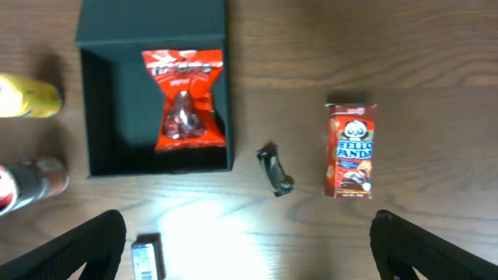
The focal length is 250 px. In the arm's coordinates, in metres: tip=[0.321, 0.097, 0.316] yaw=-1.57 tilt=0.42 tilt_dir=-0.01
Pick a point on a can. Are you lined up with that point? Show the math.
Can: at (33, 180)
Where the gripper would land: (246, 157)
Offset right in the image ≈ -0.298 m
Offset up in the image ≈ -0.029 m
Image right, in the arm's axes = (cos(yaw), sin(yaw)) = (cos(-1.57), sin(-1.57)) = (0.001, -1.000)
Image up, in the arm's axes = (-sin(yaw), cos(yaw)) = (1.000, 0.001)
Move = offset right * image right + offset up * image up = -0.298 * (0.001, -1.000) + (-0.029) * (1.000, 0.001) = (-0.029, 0.298) m
Goal = tip + move = (0.321, 0.097) + (-0.029, 0.298) = (0.292, 0.395) m
Length of the move = sqrt((-0.029)^2 + 0.298^2) = 0.299 m
Lined up (within 0.02 m)? 0.299 >= 0.02, so no
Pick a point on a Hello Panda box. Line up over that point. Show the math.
Hello Panda box: at (352, 124)
Where the gripper would land: (246, 157)
Offset right in the image ≈ 0.154 m
Offset up in the image ≈ 0.054 m
Image right, in the arm's axes = (cos(yaw), sin(yaw)) = (cos(-1.57), sin(-1.57)) = (0.001, -1.000)
Image up, in the arm's axes = (-sin(yaw), cos(yaw)) = (1.000, 0.001)
Move = offset right * image right + offset up * image up = 0.154 * (0.001, -1.000) + 0.054 * (1.000, 0.001) = (0.054, -0.154) m
Goal = tip + move = (0.321, 0.097) + (0.054, -0.154) = (0.375, -0.057) m
Length of the move = sqrt(0.054^2 + (-0.154)^2) = 0.163 m
Lined up before the move (within 0.02 m)? 0.163 >= 0.02, so no
